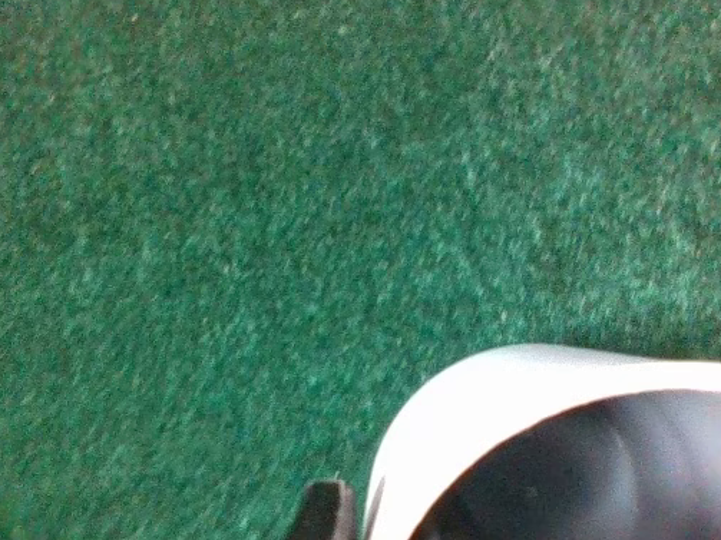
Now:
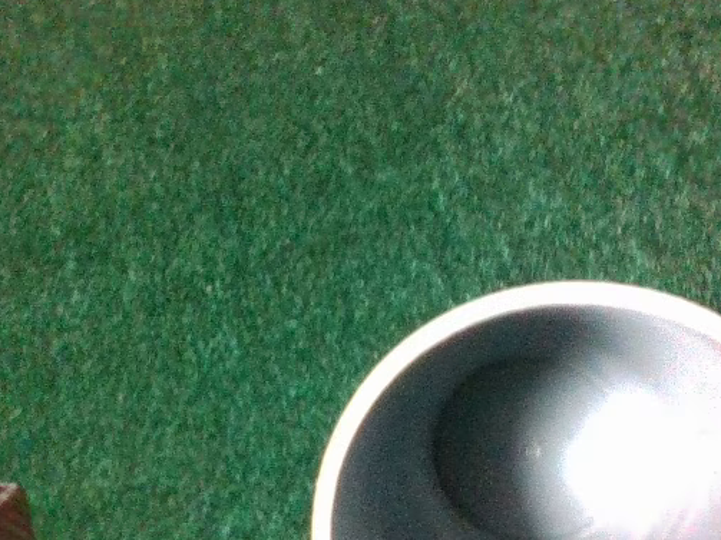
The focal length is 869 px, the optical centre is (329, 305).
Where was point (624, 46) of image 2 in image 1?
[671, 5]
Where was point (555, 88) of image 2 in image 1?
[596, 52]
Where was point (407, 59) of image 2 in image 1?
[437, 18]
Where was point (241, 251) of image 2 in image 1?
[259, 229]
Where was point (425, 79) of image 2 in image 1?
[455, 41]
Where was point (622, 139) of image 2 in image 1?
[666, 111]
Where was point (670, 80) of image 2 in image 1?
[719, 46]
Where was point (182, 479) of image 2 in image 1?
[200, 468]
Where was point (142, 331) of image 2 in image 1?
[157, 313]
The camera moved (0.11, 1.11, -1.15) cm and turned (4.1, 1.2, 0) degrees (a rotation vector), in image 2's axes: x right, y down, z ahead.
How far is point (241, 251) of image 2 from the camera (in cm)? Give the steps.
Match in image 1: (259, 229)
Lens distortion: small
With the camera's turn undone = (259, 229) rotated by (-4.1, -1.2, 0) degrees = (241, 291)
Disparity in y = 291 - 251 = 40 px
Pixels from centre = 291 - 305 = -14 px
Depth = (focal length * move down - pixels from centre * move ahead) / disparity = (869 * 1.11 - (-14) * (-1.15)) / 40 = (964.59 - 16.1) / 40 = 948.49 / 40 = 23.7 cm
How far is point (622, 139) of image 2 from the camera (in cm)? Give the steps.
Match in image 1: (666, 111)
Lens distortion: small
With the camera's turn undone = (666, 111) rotated by (-4.1, -1.2, 0) degrees = (641, 177)
Disparity in y = 177 - 139 = 38 px
Pixels from centre = 177 - 305 = -128 px
Depth = (focal length * move down - pixels from centre * move ahead) / disparity = (869 * 1.11 - (-128) * (-1.15)) / 38 = (964.59 - 147.2) / 38 = 817.39 / 38 = 21.5 cm
